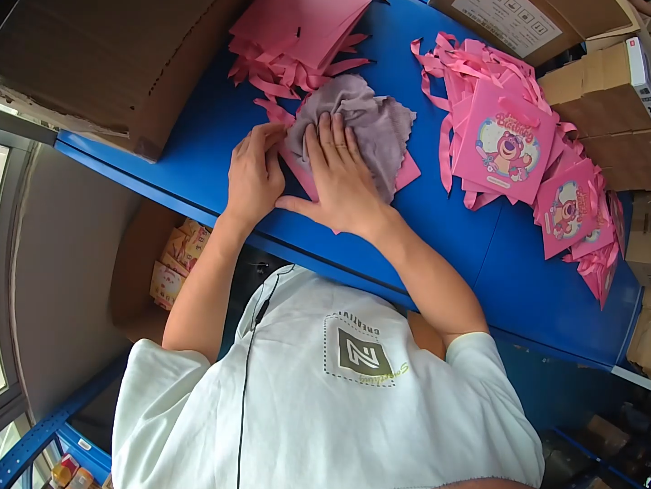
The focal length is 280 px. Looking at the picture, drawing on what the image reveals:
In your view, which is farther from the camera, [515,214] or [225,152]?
[515,214]

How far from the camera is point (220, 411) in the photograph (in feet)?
0.561

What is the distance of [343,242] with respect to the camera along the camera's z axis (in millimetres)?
387

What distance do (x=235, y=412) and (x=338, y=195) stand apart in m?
0.274

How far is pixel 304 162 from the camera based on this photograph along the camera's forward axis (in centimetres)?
37.9

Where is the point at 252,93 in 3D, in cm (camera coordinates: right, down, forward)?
(-12.1, -23.8, 38.7)

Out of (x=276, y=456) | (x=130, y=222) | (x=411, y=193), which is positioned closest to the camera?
(x=276, y=456)

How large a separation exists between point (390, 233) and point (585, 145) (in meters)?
0.501

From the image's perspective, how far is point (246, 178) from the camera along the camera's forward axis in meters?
0.339

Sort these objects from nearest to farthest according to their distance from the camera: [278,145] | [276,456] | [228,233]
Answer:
[276,456] → [228,233] → [278,145]

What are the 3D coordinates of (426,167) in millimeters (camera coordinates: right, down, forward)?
(163, -126, 419)

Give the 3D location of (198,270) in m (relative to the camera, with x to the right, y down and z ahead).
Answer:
(-0.168, 0.033, 0.340)

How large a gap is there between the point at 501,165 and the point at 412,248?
0.218 m

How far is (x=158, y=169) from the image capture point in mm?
379

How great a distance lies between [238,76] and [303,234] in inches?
11.28

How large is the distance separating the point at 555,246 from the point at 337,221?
18.10 inches

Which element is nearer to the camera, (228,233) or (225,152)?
(228,233)

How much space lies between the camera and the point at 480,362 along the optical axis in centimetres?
28.4

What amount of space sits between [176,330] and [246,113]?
0.328 meters

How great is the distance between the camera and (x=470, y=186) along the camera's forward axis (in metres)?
0.400

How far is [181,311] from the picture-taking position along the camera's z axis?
1.054ft

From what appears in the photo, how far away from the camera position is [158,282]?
49.74 inches

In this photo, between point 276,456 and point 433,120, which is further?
point 433,120
